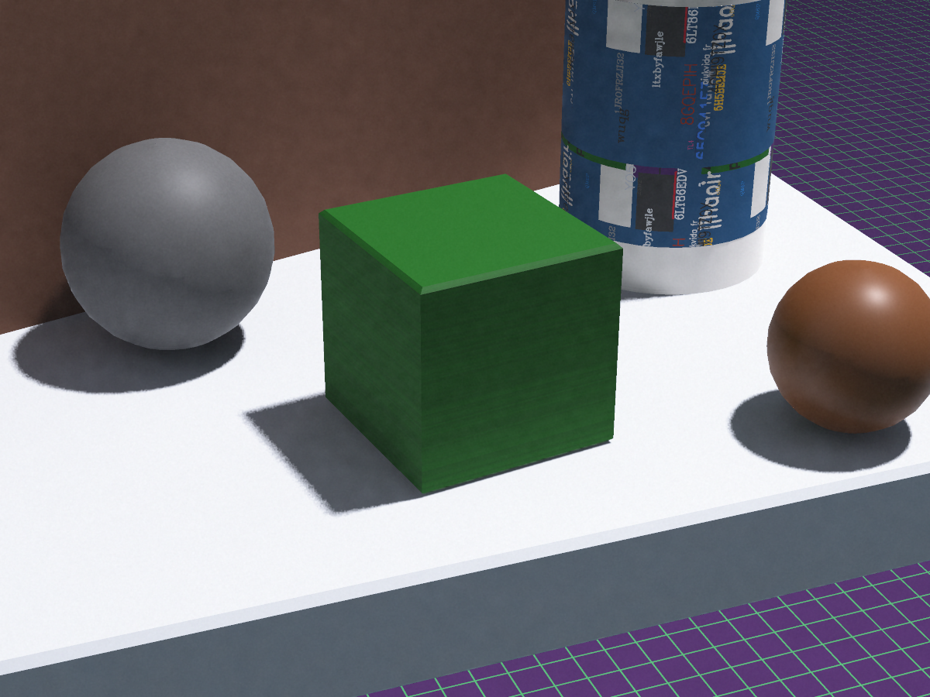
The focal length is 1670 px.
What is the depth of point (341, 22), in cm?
49.1
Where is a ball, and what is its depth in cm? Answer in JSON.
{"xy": [167, 244], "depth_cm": 42.1}
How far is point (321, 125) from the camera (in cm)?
50.1
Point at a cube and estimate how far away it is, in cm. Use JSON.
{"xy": [470, 328], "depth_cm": 37.6}
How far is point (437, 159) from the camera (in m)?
0.532
